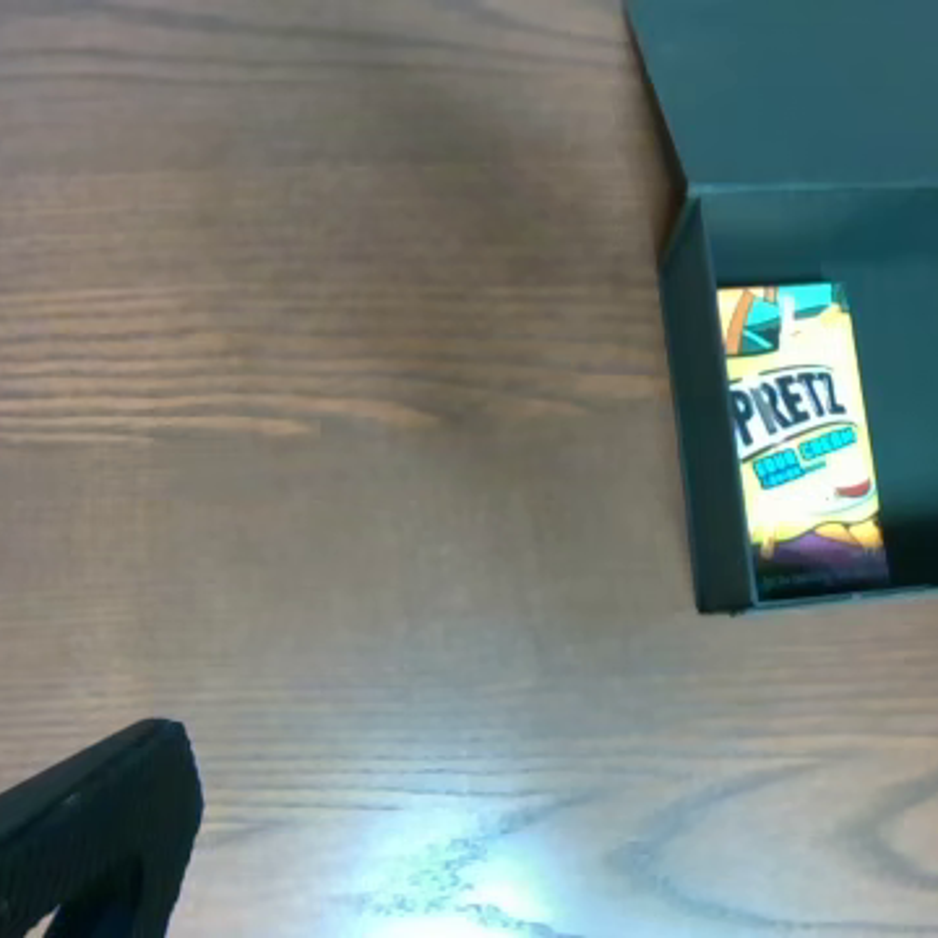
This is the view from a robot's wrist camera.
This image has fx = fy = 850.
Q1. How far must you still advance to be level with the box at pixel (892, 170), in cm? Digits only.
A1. 33.3

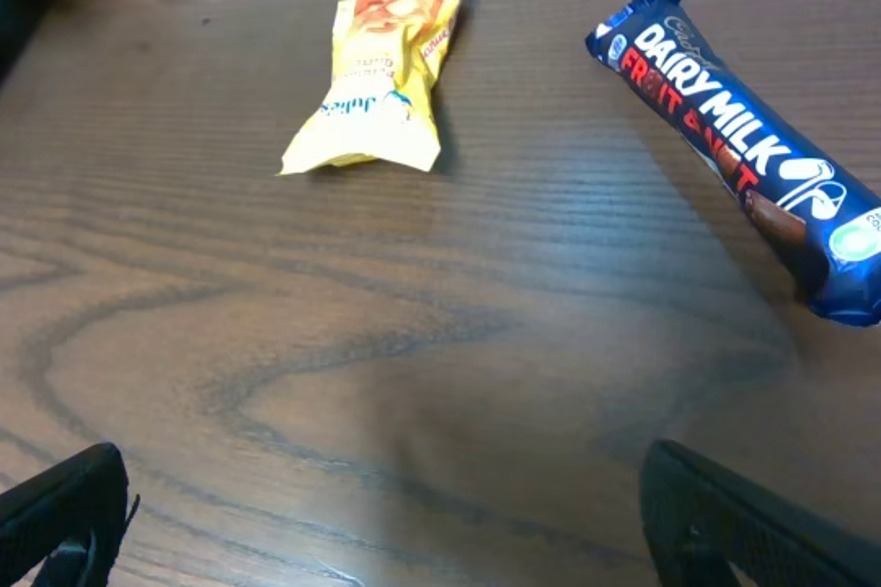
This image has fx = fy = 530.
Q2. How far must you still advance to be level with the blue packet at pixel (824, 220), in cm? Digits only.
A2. 7.2

